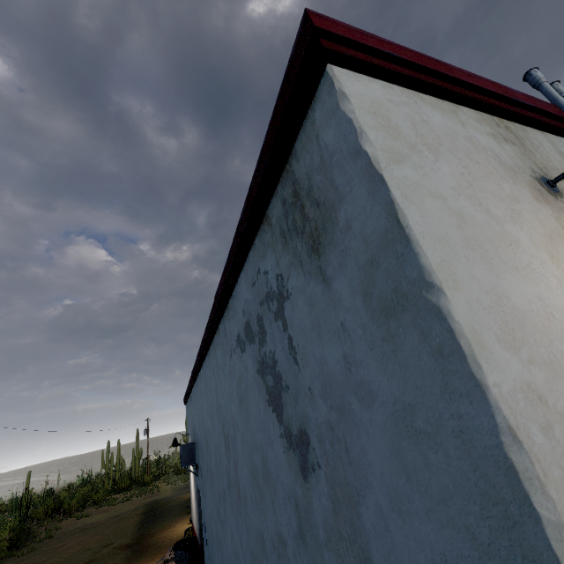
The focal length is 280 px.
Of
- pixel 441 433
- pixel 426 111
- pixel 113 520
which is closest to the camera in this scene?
pixel 441 433

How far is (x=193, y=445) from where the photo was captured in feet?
25.9

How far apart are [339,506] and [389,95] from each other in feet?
6.38

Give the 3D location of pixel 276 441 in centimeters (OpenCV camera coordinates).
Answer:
(-4, 116, 204)

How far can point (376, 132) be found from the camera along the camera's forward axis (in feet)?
3.71

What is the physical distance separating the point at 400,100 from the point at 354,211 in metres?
0.70

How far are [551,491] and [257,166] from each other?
2.03 m

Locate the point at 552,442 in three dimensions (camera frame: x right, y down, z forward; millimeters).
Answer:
(643, 382, 669)

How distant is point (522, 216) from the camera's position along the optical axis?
3.95 ft

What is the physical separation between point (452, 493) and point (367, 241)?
2.64 feet

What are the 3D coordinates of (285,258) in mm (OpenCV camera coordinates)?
(25, -149, 1796)

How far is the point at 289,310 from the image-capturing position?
1765 mm

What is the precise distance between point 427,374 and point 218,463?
4.64 meters

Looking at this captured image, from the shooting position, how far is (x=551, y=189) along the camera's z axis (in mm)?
1457

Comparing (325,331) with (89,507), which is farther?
(89,507)

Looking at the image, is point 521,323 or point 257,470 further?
point 257,470

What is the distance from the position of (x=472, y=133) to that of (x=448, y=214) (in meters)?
0.83

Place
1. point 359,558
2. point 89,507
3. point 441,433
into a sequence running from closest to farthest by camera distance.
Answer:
point 441,433
point 359,558
point 89,507

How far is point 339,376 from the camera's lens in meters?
1.27

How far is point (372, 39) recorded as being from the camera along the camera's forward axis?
141 cm

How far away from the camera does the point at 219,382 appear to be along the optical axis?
164 inches

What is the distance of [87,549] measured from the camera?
12.8m
